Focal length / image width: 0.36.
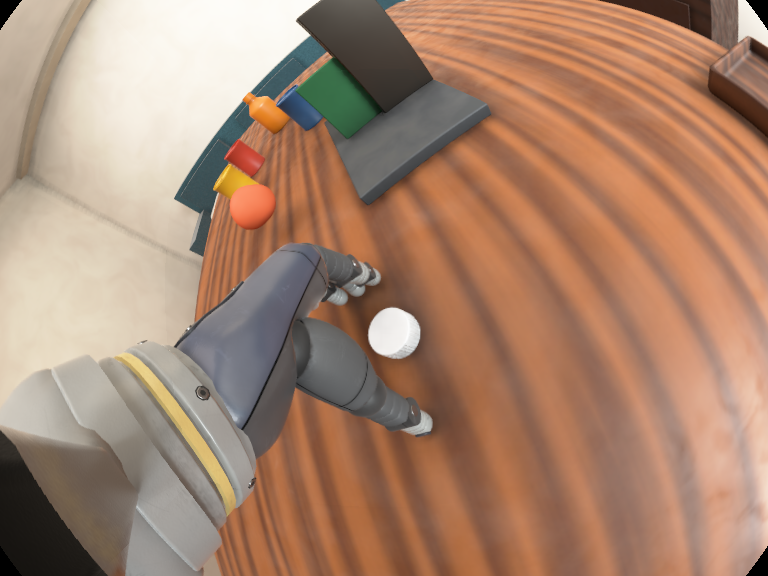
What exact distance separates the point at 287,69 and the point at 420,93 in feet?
5.573

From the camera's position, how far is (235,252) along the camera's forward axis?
0.458 meters

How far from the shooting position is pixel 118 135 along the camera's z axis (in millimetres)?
1302

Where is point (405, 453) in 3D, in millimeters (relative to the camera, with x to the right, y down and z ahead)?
(14, 110, 163)

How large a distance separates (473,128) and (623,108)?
151mm

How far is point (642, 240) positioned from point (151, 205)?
3.079 meters

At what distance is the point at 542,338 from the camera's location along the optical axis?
142mm

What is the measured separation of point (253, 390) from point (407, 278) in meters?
0.160

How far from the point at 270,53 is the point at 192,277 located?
2305mm

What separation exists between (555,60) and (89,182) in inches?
127.86

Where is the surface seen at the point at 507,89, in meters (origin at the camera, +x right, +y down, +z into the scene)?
(0.132, -0.212, 0.224)

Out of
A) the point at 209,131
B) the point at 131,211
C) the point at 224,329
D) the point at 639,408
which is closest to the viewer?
the point at 224,329

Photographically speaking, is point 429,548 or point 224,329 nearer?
point 224,329

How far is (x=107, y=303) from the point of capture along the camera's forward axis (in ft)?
4.941

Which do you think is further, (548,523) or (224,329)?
(548,523)

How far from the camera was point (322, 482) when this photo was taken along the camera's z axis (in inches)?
7.39

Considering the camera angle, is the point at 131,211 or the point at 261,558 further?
the point at 131,211

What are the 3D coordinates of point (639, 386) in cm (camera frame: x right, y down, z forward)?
(13.7, 5.3, 9.8)

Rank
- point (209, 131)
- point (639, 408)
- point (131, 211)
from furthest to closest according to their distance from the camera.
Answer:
point (131, 211)
point (209, 131)
point (639, 408)

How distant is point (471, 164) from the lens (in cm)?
21.7

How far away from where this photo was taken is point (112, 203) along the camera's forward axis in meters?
1.682

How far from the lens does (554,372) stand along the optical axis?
131 mm

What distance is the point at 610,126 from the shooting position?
0.147m
